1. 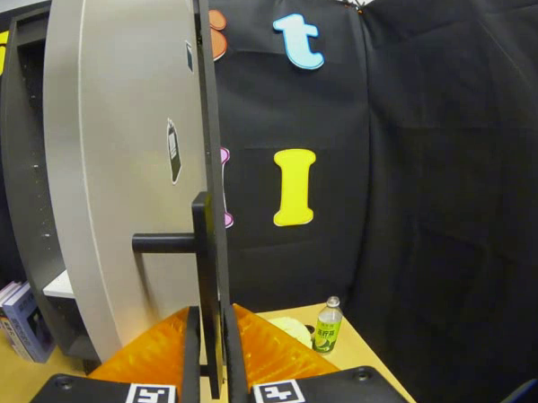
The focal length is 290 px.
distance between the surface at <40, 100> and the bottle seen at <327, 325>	864mm.
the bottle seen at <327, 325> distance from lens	648mm.
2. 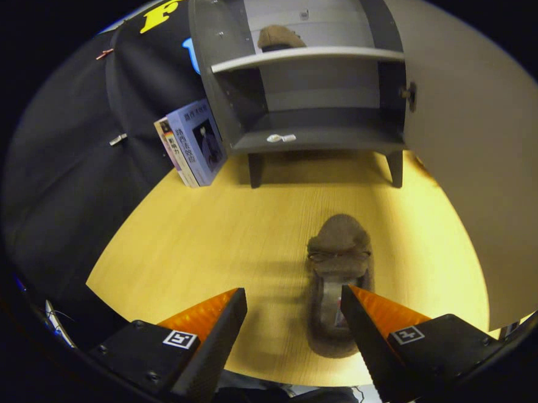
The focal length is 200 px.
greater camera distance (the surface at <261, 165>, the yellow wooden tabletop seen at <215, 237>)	The surface at <261, 165>.
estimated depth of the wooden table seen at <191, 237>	396mm.
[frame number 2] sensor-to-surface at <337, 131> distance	365mm.
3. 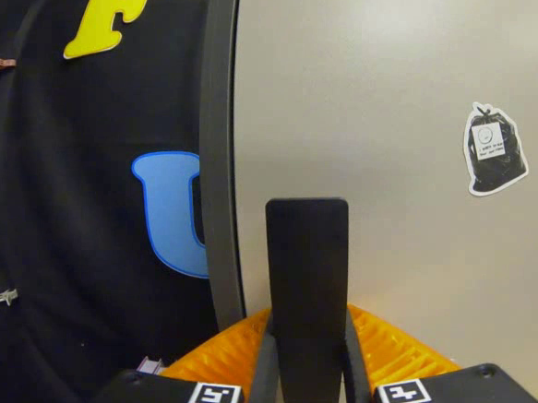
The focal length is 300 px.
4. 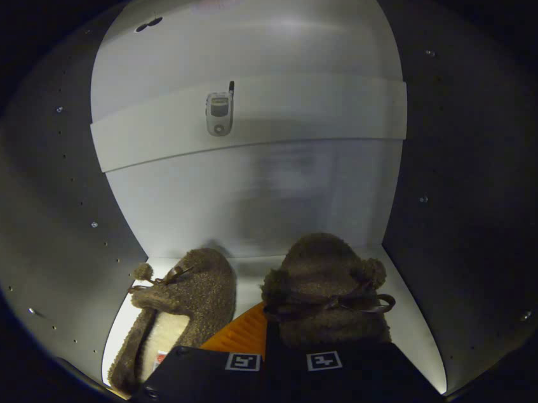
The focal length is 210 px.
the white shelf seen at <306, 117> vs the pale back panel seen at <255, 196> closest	The white shelf.
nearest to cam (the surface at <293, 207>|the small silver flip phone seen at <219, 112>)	The small silver flip phone seen at <219, 112>.
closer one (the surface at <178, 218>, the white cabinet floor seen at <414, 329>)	The white cabinet floor seen at <414, 329>.
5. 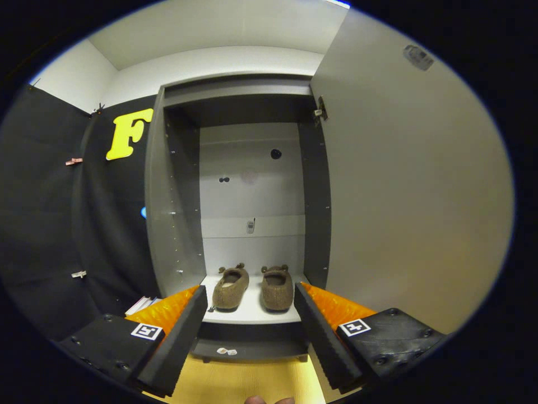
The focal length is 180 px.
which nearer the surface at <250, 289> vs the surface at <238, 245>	The surface at <250, 289>.
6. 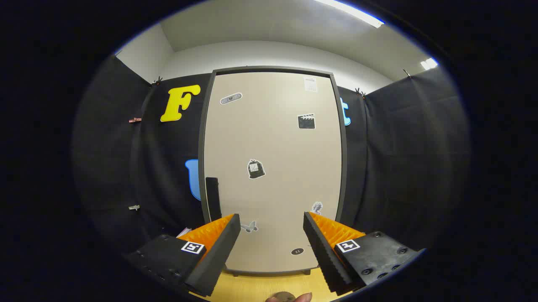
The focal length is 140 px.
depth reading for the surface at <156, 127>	684mm.
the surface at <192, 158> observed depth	753mm.
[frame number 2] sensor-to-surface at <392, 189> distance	362mm.
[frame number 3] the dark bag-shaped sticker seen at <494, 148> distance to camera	117mm.
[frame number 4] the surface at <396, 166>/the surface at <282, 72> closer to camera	The surface at <282, 72>.
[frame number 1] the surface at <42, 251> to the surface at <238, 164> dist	675mm.
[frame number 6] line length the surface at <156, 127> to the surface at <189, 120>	275mm.
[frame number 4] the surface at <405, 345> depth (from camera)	110mm.
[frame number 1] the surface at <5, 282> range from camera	697mm.
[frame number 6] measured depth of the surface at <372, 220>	707mm.
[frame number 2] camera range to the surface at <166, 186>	604mm.
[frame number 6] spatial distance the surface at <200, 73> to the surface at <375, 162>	1478mm.
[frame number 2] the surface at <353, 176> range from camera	423mm.
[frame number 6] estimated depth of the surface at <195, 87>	736mm.
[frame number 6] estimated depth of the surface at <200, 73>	775mm.
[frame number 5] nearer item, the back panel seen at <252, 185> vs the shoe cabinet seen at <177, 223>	The shoe cabinet.
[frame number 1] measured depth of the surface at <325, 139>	1044mm.
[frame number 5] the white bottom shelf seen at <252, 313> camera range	354mm.
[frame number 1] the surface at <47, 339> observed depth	551mm.
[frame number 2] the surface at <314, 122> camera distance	425mm.
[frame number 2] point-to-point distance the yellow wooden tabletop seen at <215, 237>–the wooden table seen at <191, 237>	62mm.
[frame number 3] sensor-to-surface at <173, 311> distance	674mm.
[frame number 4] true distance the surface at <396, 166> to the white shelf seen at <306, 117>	110mm.
